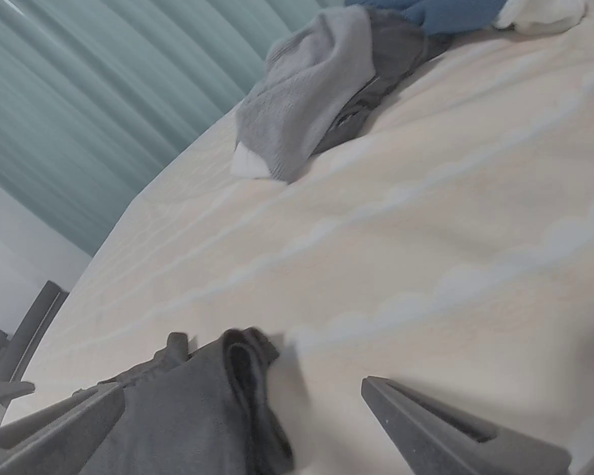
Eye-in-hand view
Question: how much further is the point at [191, 74] than the point at [173, 342] from the cam
(A) 0.62 m
(B) 1.09 m
Answer: B

Question: For this image, determine the depth of the point at [153, 120].
(A) 0.34 m
(B) 1.41 m
(C) 2.88 m
(D) 0.69 m
Answer: B

Question: How much is the distance from the point at [166, 59] to the point at [62, 190]?
(A) 0.89 m
(B) 1.43 m
Answer: B

Question: How much further from the camera does the point at [62, 190] appear to be than the point at [234, 61]?
(A) 2.00 m
(B) 0.64 m
(C) 0.36 m
(D) 1.13 m
Answer: C

Question: whats closer to the camera the point at [166, 59] or the point at [76, 310]
(A) the point at [166, 59]
(B) the point at [76, 310]
Answer: B

